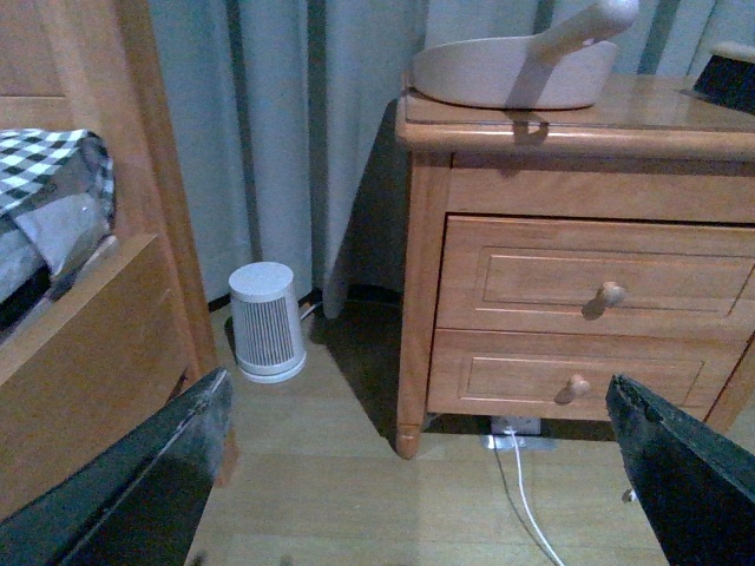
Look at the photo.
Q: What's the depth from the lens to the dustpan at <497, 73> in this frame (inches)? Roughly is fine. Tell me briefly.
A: About 18 inches.
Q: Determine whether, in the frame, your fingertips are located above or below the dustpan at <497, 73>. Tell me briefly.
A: In the frame, the fingertips are below the dustpan at <497, 73>.
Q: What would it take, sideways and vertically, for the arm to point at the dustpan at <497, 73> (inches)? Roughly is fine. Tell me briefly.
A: Just 4 inches right and 1 inch up.
